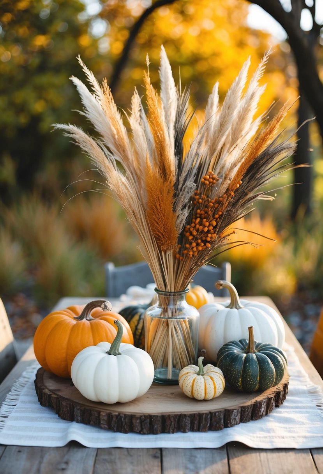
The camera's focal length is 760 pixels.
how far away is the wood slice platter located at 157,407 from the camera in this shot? 135 cm
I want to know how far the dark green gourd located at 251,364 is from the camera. 138 cm
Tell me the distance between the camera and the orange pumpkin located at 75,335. 146 cm
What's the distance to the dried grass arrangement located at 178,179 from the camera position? 142 cm
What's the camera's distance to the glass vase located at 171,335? 144 cm
